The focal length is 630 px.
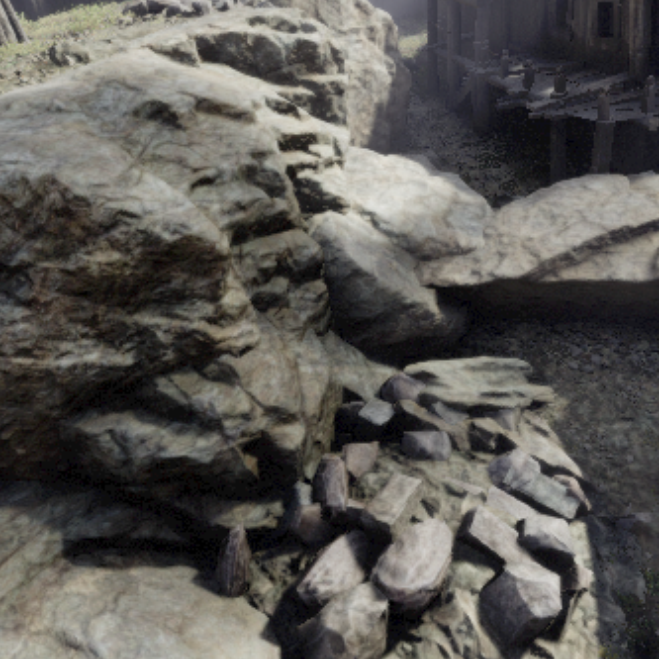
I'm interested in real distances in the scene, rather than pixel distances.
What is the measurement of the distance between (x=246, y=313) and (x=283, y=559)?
139 inches

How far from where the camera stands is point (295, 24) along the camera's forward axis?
14.8m

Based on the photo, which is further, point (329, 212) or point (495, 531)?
point (329, 212)

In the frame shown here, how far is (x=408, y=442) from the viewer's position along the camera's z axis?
1031 centimetres

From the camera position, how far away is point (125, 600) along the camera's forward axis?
8512mm

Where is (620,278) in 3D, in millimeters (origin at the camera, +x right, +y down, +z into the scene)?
(5473, -1012, 11846)

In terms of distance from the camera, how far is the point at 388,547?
874 cm

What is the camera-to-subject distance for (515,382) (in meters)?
11.9

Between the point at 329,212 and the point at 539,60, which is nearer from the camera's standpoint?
the point at 329,212

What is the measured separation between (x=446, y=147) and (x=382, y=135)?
2.53m

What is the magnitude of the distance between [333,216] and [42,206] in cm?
635

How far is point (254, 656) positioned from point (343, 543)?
5.61ft

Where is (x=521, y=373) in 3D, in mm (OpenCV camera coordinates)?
(3621, 770, 12046)

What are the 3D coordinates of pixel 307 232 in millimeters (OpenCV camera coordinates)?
(-441, -2004, 12670)

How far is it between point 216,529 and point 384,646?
2779mm

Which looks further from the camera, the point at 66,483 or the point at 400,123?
the point at 400,123

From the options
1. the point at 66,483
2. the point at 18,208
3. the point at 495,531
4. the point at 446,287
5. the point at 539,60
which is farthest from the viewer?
the point at 539,60

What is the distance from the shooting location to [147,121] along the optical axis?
10473 mm

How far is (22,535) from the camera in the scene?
8.80 m

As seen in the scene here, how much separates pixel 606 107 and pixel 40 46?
44.2 ft

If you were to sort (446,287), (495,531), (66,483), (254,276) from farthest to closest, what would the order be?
(446,287) → (254,276) → (66,483) → (495,531)

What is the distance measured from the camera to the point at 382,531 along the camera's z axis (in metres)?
8.73

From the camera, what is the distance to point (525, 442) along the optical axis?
10.6 meters
